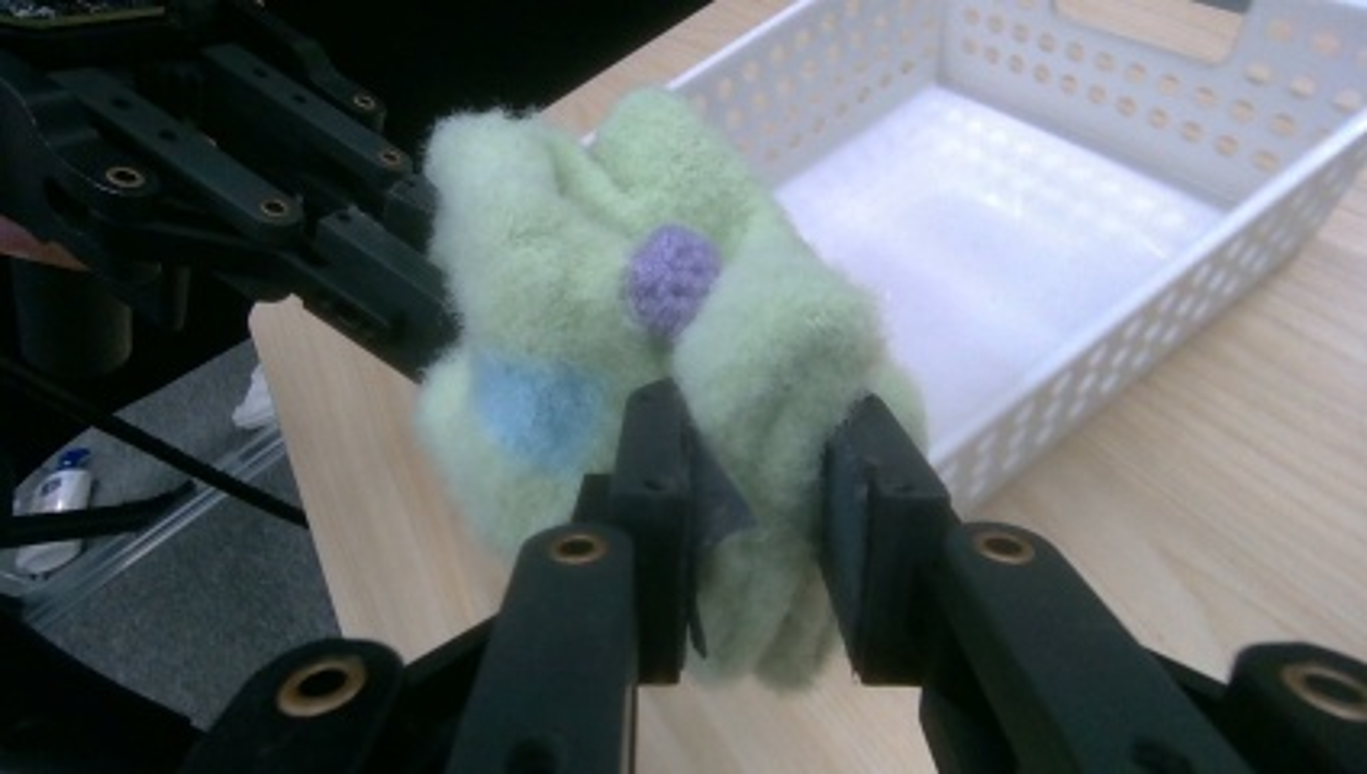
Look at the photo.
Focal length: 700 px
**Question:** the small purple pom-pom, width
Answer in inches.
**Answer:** Approximately 0.4 inches.

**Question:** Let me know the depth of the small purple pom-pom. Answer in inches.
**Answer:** About 3.7 inches.

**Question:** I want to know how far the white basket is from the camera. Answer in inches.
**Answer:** Looks like 12.5 inches.

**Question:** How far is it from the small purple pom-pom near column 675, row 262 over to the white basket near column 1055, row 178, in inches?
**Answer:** Just about 11.5 inches.

